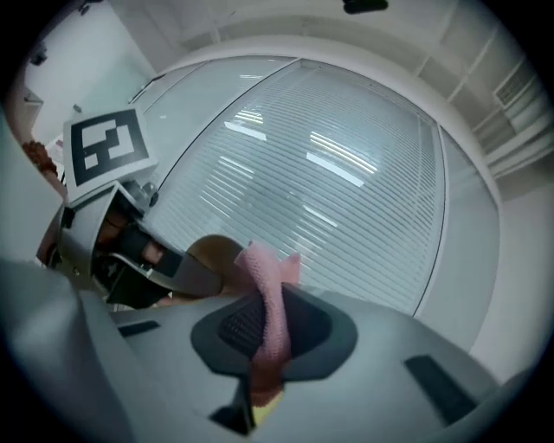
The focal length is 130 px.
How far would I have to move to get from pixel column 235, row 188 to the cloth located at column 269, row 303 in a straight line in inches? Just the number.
14.9
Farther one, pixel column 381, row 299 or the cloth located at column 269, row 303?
pixel column 381, row 299
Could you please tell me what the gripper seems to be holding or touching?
It seems to be holding a piece of pink, cloth-like material.
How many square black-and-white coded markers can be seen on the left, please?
There is one square coded marker on the left.
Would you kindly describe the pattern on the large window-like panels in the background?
Thin parallel lines, like blinds
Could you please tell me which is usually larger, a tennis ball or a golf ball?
A tennis ball is usually larger than a golf ball.
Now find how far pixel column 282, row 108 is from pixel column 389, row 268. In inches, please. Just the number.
27.8
